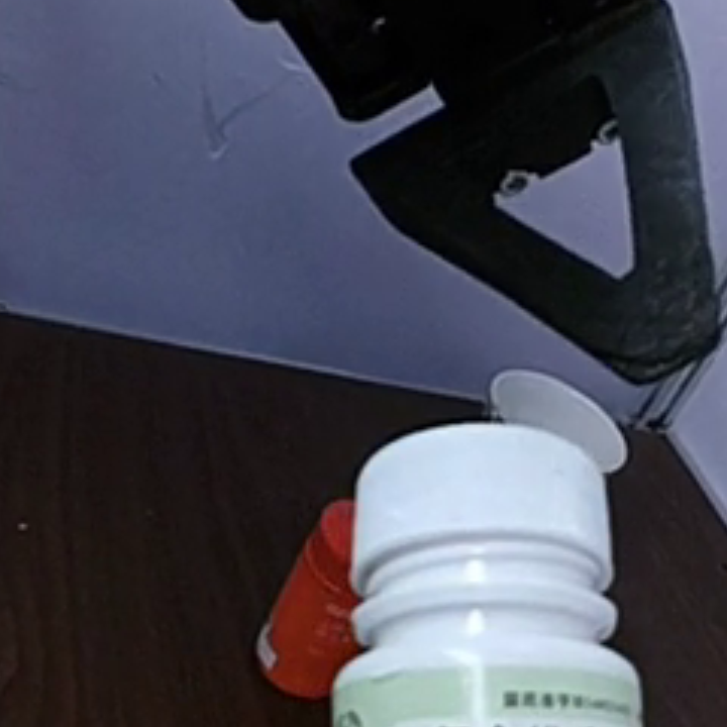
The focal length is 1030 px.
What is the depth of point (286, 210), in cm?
77.7
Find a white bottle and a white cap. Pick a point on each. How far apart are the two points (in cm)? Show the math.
White bottle: pixel (483, 716), depth ≈ 7.7 cm
White cap: pixel (455, 483), depth ≈ 9.0 cm
Offset in the image plane ≈ 1.7 cm
Depth offset = 9.0 - 7.7 = 1.3 cm
Distance = sqrt(offset in the image plane^2 + depth offset^2) = sqrt(1.7^2 + 1.3^2) = 2.1 cm
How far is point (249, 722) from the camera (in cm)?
49.7
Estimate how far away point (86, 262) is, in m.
0.74
